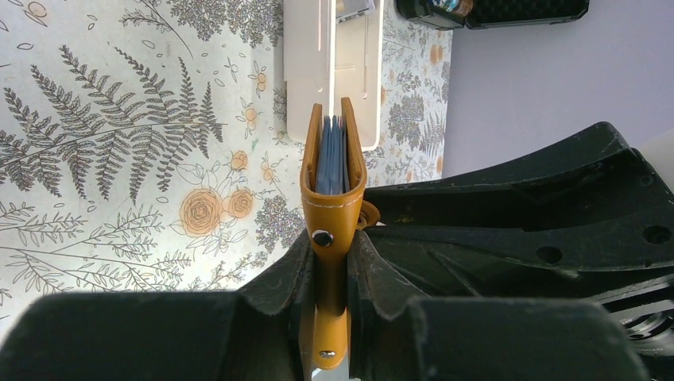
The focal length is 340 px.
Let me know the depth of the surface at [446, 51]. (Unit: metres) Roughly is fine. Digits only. 0.73
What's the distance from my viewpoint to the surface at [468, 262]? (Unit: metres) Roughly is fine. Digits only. 0.15
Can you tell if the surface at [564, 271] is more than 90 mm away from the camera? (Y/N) Y
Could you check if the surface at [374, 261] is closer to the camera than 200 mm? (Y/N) Y
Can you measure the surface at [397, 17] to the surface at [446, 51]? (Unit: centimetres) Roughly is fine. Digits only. 25
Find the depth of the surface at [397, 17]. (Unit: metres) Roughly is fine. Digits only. 0.53
